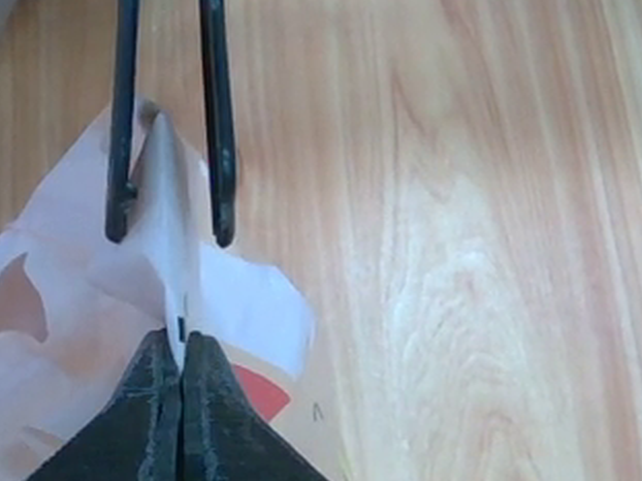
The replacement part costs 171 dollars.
The point at (418,397) — depth, in centimetres? No need to be exact. Leave out the unit.
32
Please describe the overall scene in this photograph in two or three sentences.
A dark gripper at the bottom of the view is pinching a crumpled, whitish, thin sheet that resembles paper or plastic. Two black rods extend down from the top, and a red patch is visible beside the gripper. The surface beneath has a light wood grain.
between the point at (618,38) and the point at (304,432) which is further from camera
point at (618,38)
Tell me the distance from the camera to the desk at (576,159). Give it in centimetres. No need to be exact. Leave out the unit.
34
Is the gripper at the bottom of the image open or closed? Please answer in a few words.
Closed on the thin material.
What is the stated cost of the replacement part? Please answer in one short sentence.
The replacement part costs 171 dollars.
How far do you reckon the point at (129,397) is from the desk at (576,159), in centimetres? No need to be exact. Leave out the unit.
27
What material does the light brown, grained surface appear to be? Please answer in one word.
Wood
